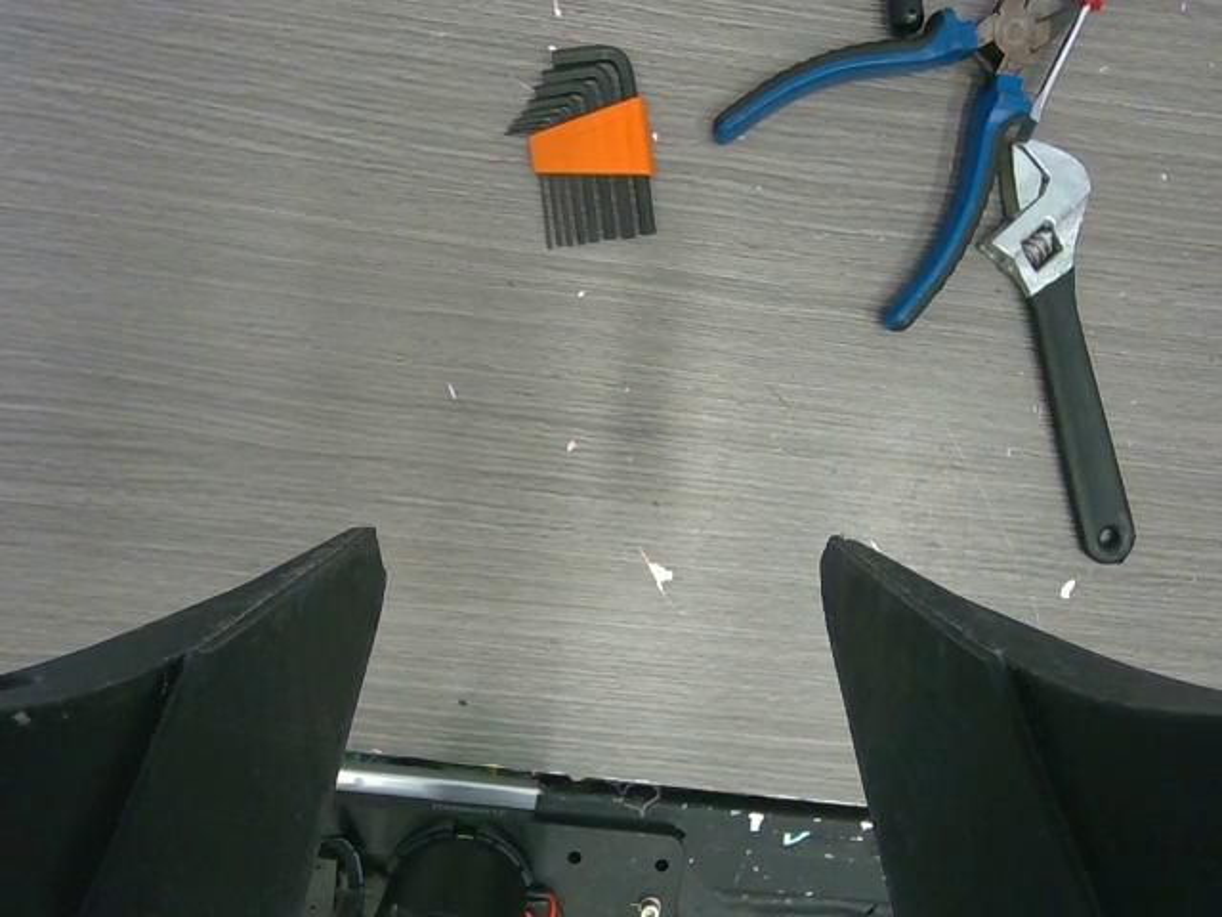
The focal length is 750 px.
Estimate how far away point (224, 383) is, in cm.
32.0
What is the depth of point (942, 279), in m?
0.314
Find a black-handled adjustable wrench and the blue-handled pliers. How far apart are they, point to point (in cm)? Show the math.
Black-handled adjustable wrench: pixel (1045, 182), depth ≈ 31.3 cm
Blue-handled pliers: pixel (1007, 37), depth ≈ 30.0 cm
Difference in the image plane ≈ 5.9 cm
Depth difference = 31.3 − 30.0 = 1.3 cm
Total distance = √(difference in the image plane² + depth difference²) = √(5.9² + 1.3²) = 6.0 cm
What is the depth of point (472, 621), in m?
0.335
